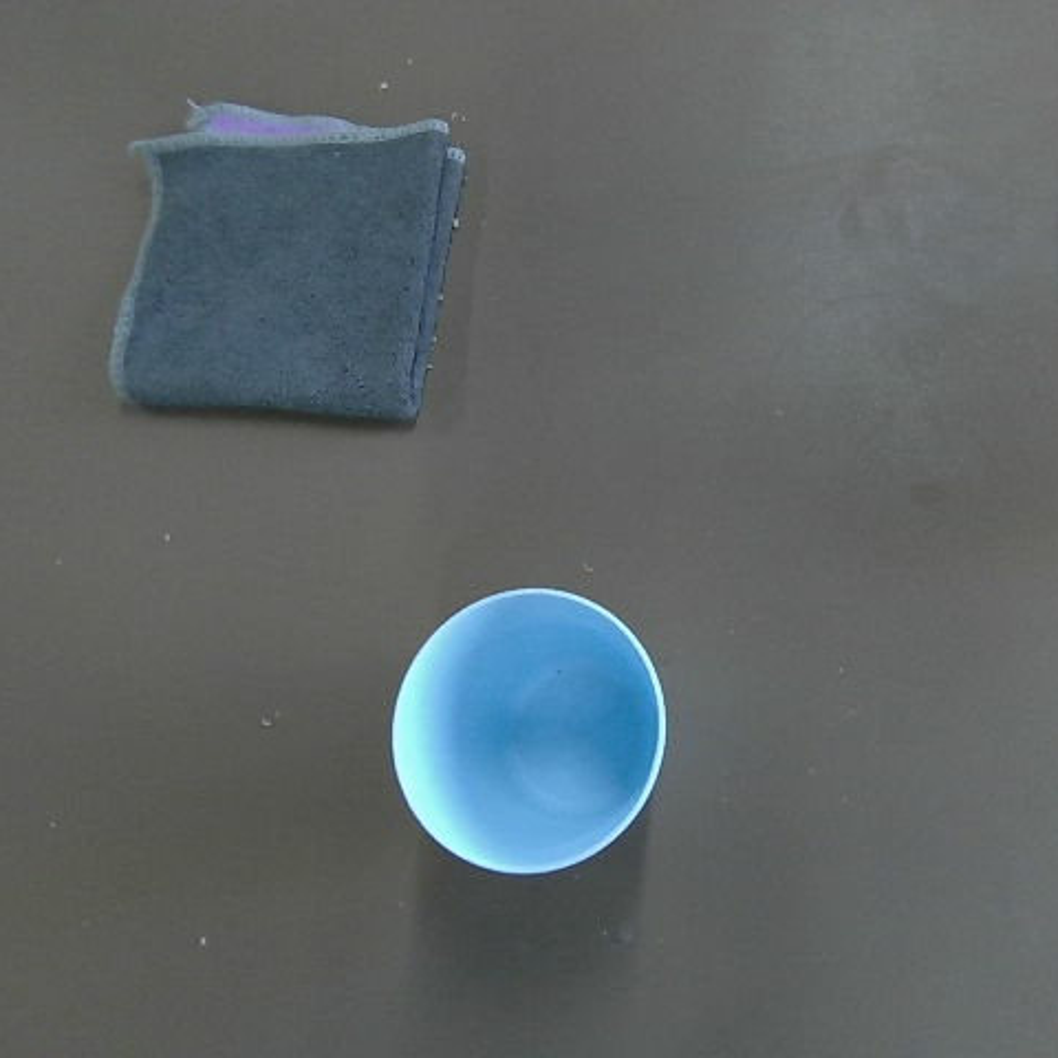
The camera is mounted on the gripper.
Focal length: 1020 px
1. To shove the grey cloth at (283, 292) toward the middle of the image, which side of it do you press on, left or right?
left
2. Suppose the grey cloth at (283, 292) gets bumped rightward in the photo. Does that move it toward the centre?
yes
